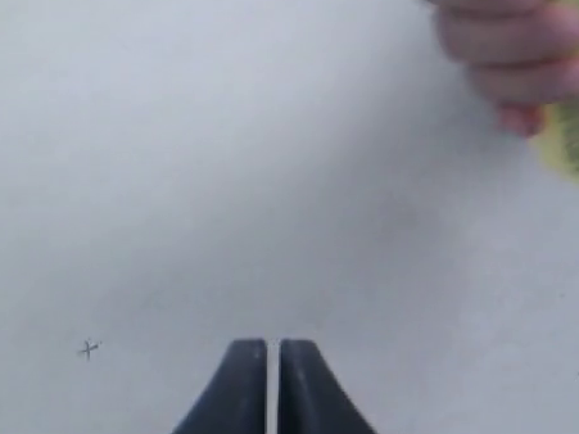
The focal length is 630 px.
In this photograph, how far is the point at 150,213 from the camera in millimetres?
317

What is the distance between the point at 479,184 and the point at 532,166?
0.030m

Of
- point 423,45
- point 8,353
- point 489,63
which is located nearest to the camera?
point 489,63

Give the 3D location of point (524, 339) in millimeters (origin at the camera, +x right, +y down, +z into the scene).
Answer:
(115, 60, 314)

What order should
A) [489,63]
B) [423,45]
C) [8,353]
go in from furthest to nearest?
1. [423,45]
2. [8,353]
3. [489,63]

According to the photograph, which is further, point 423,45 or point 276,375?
point 423,45

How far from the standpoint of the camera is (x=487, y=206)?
331 mm

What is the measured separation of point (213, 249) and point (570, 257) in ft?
0.592

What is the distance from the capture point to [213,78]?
340 mm

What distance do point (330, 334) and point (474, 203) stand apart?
10.2 centimetres

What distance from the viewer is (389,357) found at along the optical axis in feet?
1.006

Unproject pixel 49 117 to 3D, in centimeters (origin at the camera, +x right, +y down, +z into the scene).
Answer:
(-12.5, -5.2, 32.7)

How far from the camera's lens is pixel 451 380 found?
1.003ft

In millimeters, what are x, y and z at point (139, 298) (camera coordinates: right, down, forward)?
(-73, 40, 305)

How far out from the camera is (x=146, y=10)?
34.7 cm

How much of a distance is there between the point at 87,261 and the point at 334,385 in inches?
9.27

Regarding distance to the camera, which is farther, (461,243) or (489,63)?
(461,243)

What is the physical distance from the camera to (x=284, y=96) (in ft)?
1.115

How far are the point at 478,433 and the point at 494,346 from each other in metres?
0.042

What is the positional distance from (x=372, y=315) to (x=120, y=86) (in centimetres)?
17.7

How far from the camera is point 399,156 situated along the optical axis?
336mm

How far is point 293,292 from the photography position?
312 mm
